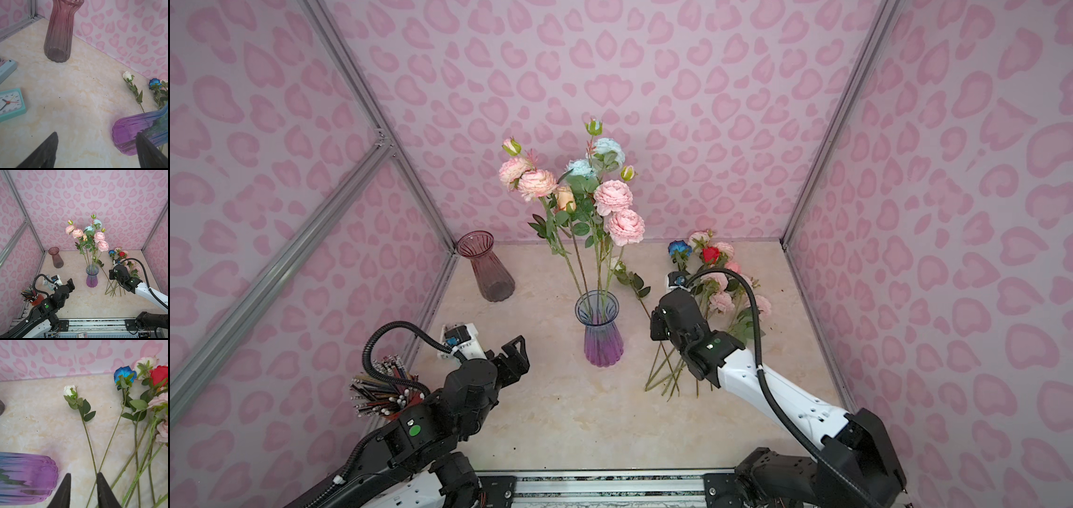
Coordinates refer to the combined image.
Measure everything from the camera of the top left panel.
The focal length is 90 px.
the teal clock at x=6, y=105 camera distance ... 22.0 centimeters.
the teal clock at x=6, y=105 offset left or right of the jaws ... 20.7 centimeters to the left.
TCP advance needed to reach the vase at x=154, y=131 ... 8.6 centimeters.
